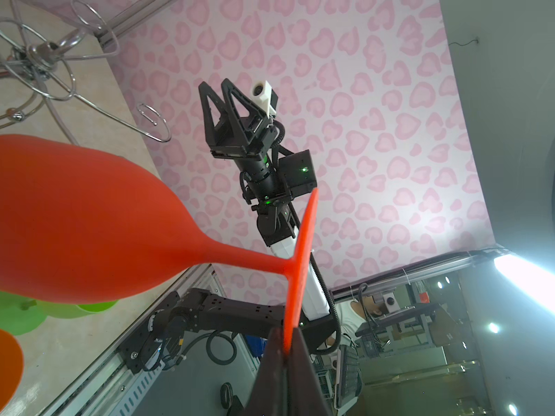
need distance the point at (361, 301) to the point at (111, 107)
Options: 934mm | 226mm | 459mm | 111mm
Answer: 934mm
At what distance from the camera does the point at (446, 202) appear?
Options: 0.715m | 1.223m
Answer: 0.715m
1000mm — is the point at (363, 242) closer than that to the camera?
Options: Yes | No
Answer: Yes
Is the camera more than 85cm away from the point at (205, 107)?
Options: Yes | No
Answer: No
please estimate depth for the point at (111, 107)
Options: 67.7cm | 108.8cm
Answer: 67.7cm
